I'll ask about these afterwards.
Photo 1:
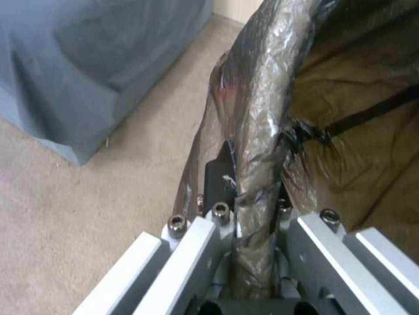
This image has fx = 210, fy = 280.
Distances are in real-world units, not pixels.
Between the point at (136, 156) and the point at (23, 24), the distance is 30.1 centimetres.
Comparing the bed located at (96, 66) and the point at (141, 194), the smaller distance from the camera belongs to the bed located at (96, 66).
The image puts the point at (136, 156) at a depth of 57.0 centimetres.
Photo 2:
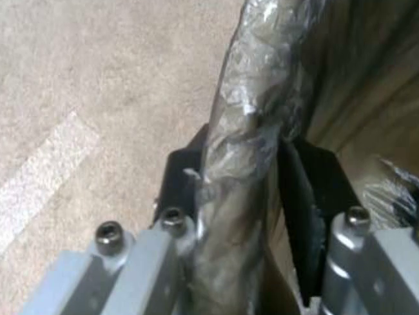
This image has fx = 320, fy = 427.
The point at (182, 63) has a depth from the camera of 36.6 centimetres.
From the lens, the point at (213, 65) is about 36.7 centimetres away.
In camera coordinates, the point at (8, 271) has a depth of 29.1 centimetres.
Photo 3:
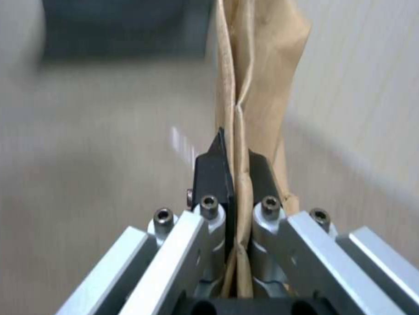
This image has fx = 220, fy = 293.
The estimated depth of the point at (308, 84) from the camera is 66.7 centimetres.
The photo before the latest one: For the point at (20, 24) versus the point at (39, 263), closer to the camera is the point at (39, 263).
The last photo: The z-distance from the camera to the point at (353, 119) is 59.2 centimetres.
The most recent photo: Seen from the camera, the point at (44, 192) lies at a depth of 34.2 centimetres.
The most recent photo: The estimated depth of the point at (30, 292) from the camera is 24.7 centimetres.
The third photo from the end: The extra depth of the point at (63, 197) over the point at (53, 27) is 16.1 centimetres.
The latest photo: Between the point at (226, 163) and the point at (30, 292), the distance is 26.8 centimetres.
